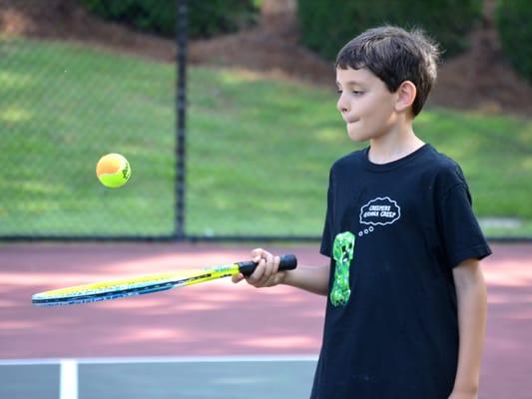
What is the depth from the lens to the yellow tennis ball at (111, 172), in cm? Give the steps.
Edges: (95, 170), (131, 170)
Physical span across the view ~ 13.1 cm
Apparent span = 131 - 95 = 36 px
Focal length ~ 1830 px
Distance = focal length * physical span / apparent span = 1830 * 13.1 / 36 = 665.9 cm
